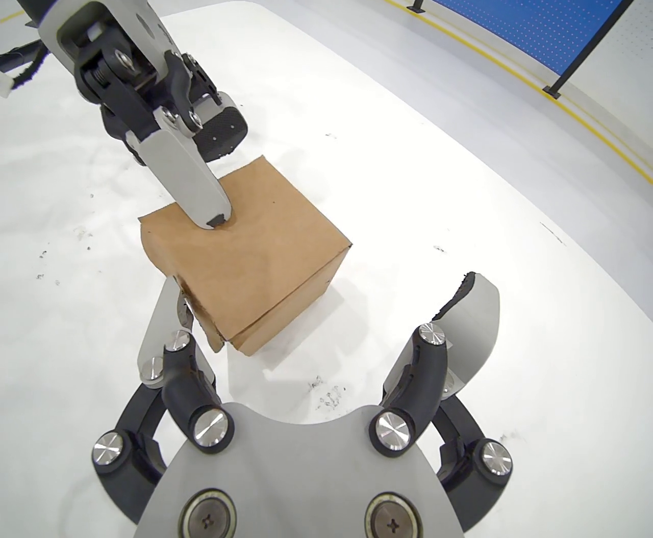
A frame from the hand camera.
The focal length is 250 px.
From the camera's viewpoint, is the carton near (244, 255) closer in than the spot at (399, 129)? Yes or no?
yes
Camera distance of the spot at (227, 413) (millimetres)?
61 millimetres
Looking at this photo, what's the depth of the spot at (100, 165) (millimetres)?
238 millimetres
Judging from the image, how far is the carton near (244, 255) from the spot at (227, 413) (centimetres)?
7.7 centimetres
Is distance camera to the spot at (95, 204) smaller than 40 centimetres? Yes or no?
yes
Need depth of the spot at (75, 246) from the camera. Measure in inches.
8.0 inches
